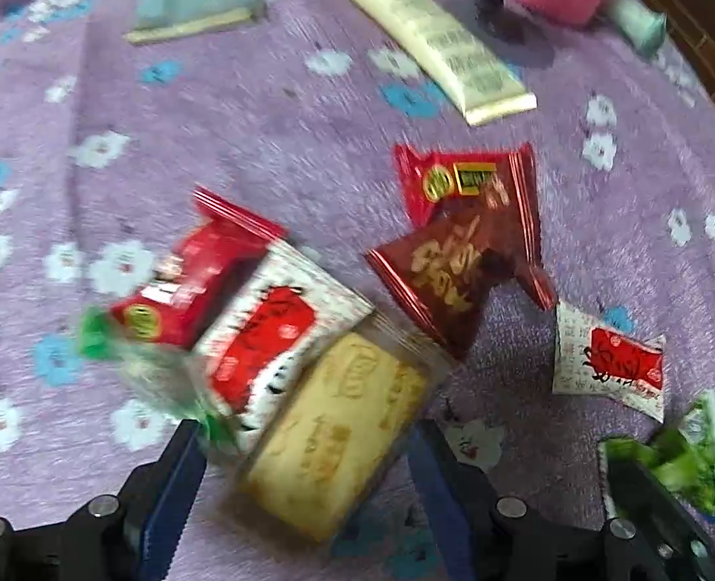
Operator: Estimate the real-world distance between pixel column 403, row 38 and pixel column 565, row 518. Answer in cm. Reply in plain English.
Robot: My estimate is 23.2 centimetres.
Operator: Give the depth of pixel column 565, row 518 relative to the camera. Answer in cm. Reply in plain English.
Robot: About 12.5 centimetres from the camera.
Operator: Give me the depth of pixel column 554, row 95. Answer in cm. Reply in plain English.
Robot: Pixel column 554, row 95 sits about 19.7 centimetres away.
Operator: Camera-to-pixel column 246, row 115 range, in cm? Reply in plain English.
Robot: 16.3 centimetres.
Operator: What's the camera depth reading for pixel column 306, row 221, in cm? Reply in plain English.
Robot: 15.0 centimetres or so.
